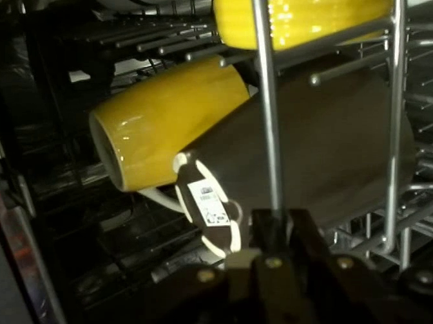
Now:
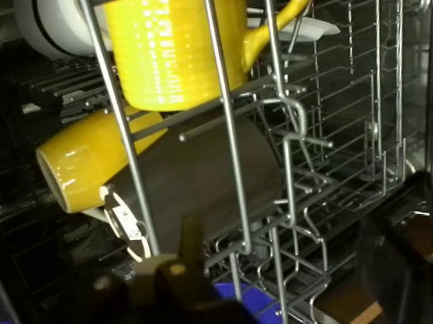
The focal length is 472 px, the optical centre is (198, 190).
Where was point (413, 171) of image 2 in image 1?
out of view
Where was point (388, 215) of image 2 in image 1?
out of view
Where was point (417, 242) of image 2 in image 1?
out of view
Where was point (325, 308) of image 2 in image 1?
out of view
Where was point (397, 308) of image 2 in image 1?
on the gripper
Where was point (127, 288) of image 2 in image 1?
on the gripper
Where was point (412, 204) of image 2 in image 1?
out of view
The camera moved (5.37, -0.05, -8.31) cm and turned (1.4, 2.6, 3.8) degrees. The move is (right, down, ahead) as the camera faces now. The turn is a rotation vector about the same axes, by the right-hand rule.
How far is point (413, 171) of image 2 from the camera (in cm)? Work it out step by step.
In image 1: out of view, so can't triangulate
Depth by eye ≈ 70.7 cm
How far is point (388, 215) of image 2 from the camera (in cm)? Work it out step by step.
In image 1: out of view, so can't triangulate
Depth by eye ≈ 67.7 cm
